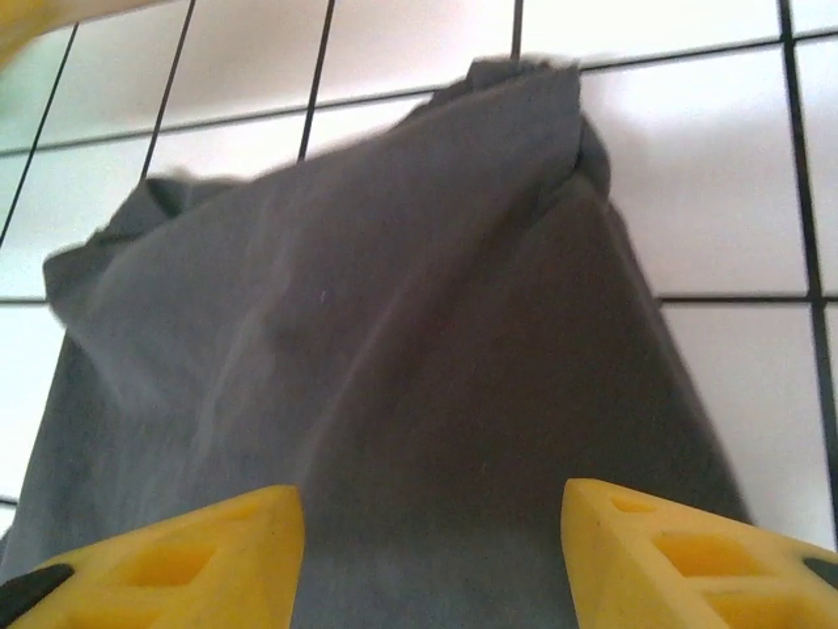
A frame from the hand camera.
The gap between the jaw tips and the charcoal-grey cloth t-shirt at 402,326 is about 3.1 in.
